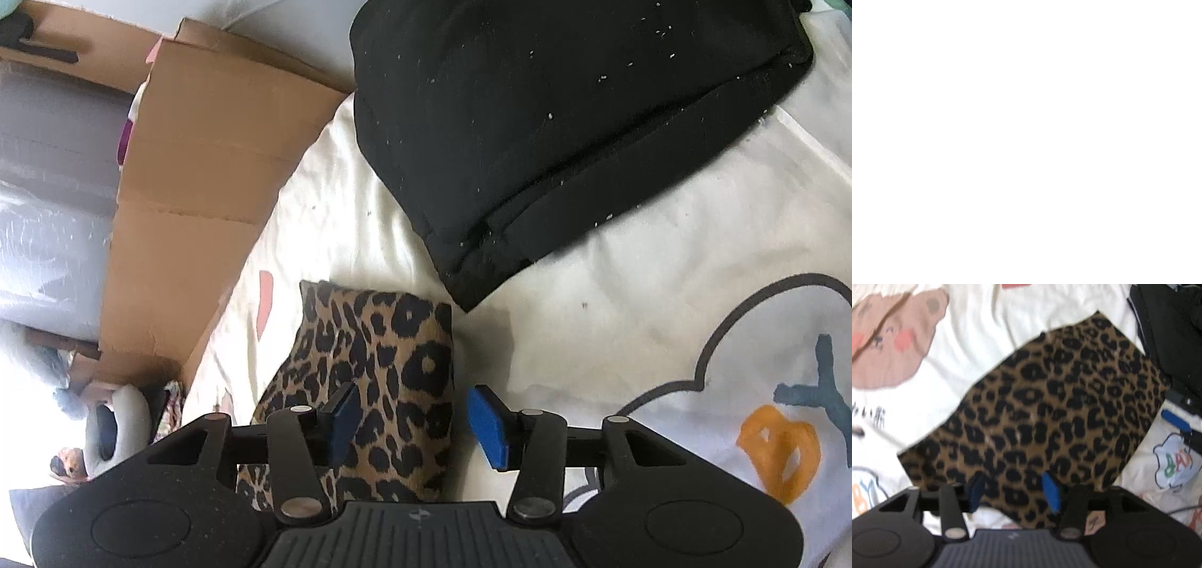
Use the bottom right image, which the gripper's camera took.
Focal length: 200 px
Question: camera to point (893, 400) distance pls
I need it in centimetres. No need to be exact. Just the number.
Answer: 23

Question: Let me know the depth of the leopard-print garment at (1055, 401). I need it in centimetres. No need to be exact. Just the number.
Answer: 25

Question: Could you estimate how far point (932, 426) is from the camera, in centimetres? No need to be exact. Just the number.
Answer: 24

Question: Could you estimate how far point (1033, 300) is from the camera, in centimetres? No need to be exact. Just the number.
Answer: 29

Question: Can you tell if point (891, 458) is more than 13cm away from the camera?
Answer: Yes.

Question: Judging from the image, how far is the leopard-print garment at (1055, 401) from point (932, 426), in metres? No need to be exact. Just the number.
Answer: 0.16

